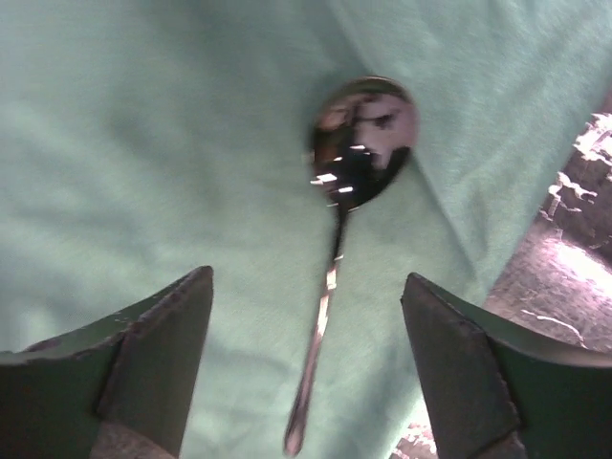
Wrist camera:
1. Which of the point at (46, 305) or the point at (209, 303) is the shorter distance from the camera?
The point at (209, 303)
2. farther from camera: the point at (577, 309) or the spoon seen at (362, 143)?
The point at (577, 309)
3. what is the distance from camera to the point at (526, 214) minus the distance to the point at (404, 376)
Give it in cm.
-3.7 centimeters
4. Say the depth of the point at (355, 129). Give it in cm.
13.4 centimeters
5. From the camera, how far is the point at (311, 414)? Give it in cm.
21.1 centimeters
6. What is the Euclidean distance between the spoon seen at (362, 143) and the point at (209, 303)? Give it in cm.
8.5 centimeters
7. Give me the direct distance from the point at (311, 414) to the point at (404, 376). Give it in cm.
5.7 centimeters
